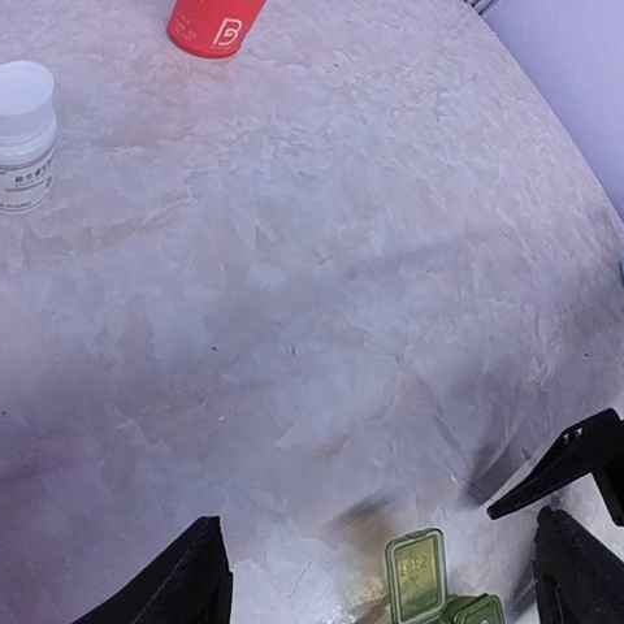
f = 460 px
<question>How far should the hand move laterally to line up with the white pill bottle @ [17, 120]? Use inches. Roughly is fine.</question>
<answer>left by 5 in</answer>
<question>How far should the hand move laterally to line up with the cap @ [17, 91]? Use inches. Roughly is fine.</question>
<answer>left by 5 in</answer>
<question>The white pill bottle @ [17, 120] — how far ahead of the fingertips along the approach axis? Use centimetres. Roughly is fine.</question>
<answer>6 cm</answer>
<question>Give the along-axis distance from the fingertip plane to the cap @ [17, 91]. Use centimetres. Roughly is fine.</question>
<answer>7 cm</answer>
